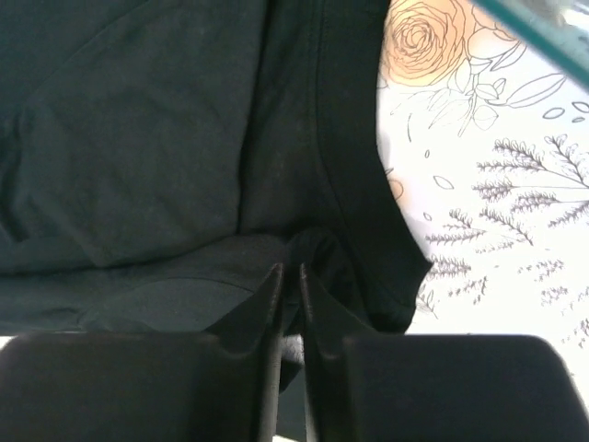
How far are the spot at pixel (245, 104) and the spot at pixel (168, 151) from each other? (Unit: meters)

0.057

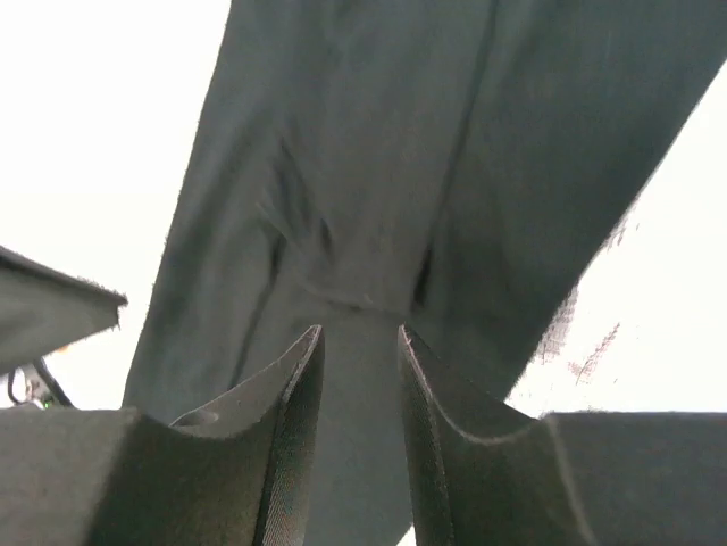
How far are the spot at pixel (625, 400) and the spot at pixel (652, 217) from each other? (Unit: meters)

0.068

